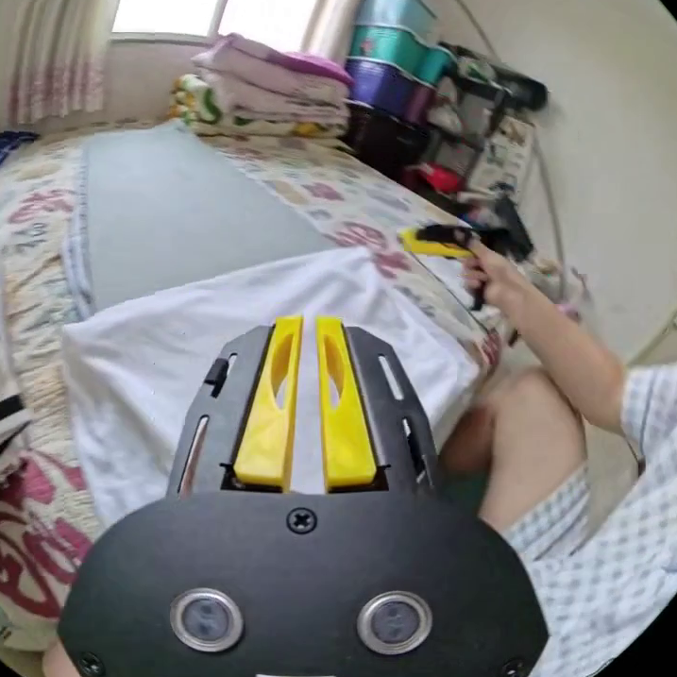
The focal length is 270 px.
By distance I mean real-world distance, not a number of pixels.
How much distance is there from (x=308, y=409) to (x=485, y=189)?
3660mm

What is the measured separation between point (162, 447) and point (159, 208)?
0.811 metres

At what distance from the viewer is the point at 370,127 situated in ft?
7.984

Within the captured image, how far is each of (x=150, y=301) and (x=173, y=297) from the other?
0.053 m

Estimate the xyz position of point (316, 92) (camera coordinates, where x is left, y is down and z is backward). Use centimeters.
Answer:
(12.2, -208.1, -164.2)

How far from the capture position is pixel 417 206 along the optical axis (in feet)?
5.776

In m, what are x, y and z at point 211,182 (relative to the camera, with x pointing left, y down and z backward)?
(0.550, -0.681, -0.948)

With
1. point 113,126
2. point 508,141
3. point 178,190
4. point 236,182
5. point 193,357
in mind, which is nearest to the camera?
point 193,357

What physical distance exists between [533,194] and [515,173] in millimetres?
350

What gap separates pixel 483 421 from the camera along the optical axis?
76.1cm

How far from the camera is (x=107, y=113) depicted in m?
1.327

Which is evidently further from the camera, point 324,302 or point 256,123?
point 256,123

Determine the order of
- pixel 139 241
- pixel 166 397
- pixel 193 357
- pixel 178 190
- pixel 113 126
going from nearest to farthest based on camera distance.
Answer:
pixel 166 397
pixel 193 357
pixel 139 241
pixel 178 190
pixel 113 126

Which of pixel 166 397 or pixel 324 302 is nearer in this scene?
pixel 166 397

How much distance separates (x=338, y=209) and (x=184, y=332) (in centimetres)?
102.0

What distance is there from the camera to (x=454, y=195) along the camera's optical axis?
112.74 inches

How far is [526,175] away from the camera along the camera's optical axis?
2.525 metres

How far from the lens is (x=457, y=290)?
105.3 centimetres

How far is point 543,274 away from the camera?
2.563m

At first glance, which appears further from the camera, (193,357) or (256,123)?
(256,123)

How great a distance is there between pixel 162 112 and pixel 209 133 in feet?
3.552

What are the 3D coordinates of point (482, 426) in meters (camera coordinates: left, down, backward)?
(-0.456, 0.279, -0.753)

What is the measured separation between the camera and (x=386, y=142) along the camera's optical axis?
2705 millimetres
